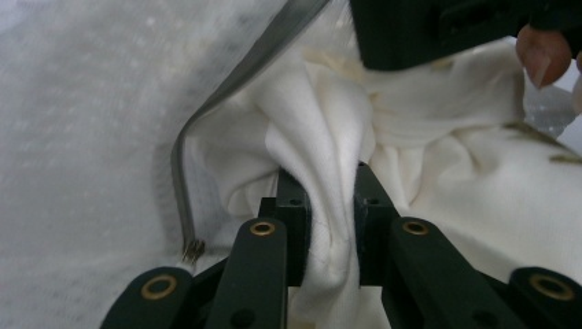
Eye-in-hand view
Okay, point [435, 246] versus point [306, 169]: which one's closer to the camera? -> point [435, 246]
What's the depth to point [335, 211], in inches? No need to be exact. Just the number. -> 3
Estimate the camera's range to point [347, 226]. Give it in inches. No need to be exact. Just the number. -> 3
